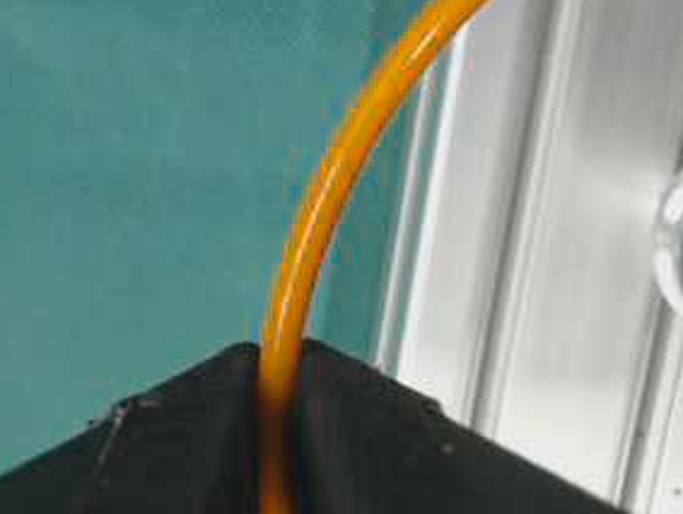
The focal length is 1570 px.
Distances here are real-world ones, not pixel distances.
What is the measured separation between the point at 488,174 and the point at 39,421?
96 millimetres

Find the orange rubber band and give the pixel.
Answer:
(343, 184)

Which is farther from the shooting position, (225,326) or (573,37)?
(225,326)

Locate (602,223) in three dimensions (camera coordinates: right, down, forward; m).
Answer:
(0.043, -0.006, 0.263)

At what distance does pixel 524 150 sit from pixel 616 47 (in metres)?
0.022

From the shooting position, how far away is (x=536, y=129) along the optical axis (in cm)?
25.7

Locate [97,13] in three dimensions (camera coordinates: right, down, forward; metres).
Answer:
(-0.042, -0.042, 0.271)

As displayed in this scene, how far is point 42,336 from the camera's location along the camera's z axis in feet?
0.934

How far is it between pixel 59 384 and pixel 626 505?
0.105 meters

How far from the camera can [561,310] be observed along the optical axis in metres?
0.266

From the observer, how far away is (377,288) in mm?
289

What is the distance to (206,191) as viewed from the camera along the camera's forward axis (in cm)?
28.1

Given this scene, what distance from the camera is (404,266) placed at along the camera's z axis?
0.272 m

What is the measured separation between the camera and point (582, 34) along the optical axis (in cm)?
25.4

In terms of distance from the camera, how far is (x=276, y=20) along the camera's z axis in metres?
0.275
